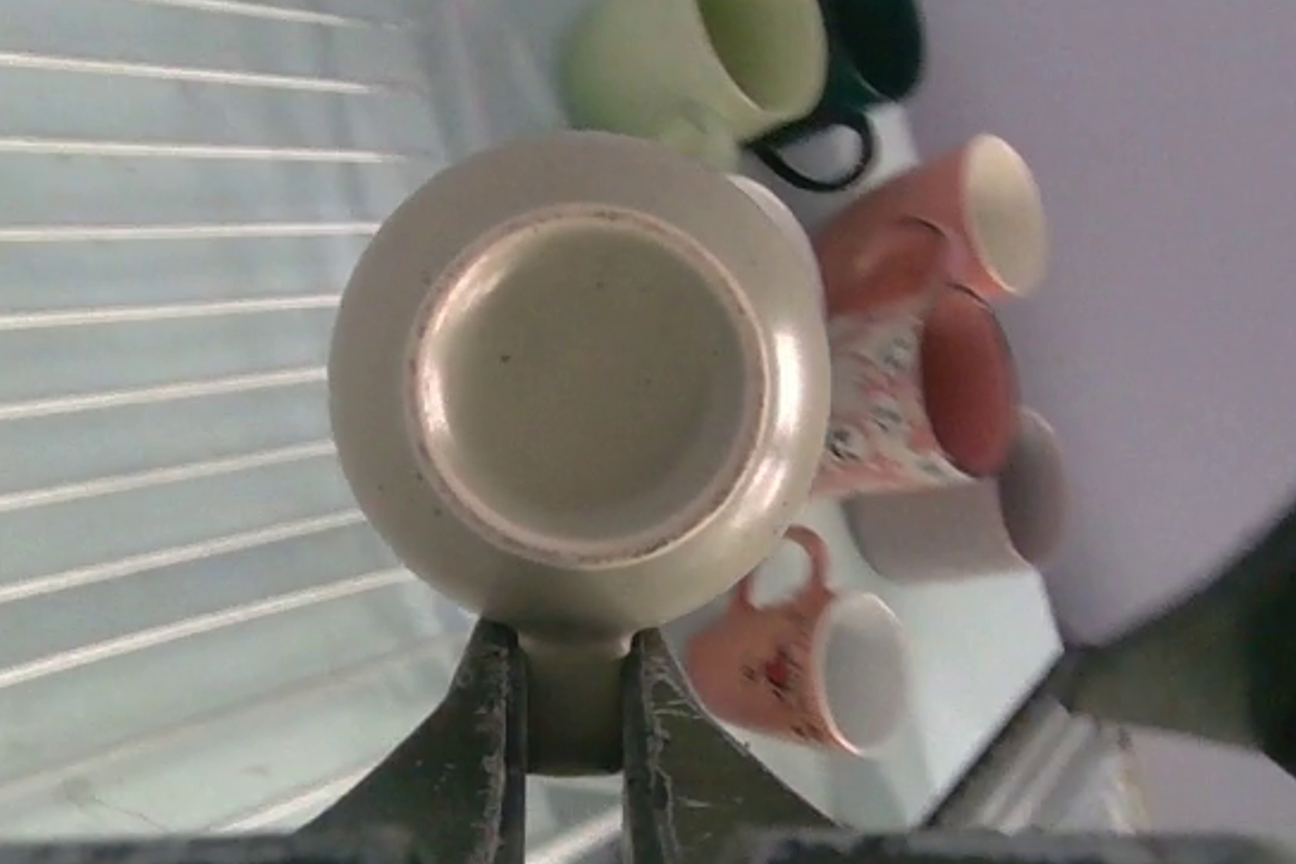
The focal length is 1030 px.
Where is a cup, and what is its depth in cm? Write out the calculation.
Position in the image: (800, 662)
Opposite edges: (751, 729), (874, 595)
Size in pixels = √((874 − 751)² + (729 − 595)²) = 182 px
Actual size ≈ 7.9 cm
Depth = focal length × actual size ÷ size in pixels = 1030 × 7.9 ÷ 182 = 44.7 cm
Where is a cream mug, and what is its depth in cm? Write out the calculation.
Position in the image: (576, 361)
Opposite edges: (433, 585), (726, 179)
Size in pixels = √((726 − 433)² + (585 − 179)²) = 501 px
Actual size ≈ 5.5 cm
Depth = focal length × actual size ÷ size in pixels = 1030 × 5.5 ÷ 501 = 11.3 cm
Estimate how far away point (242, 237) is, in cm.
36.1
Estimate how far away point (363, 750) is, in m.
0.375
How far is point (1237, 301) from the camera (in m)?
0.628
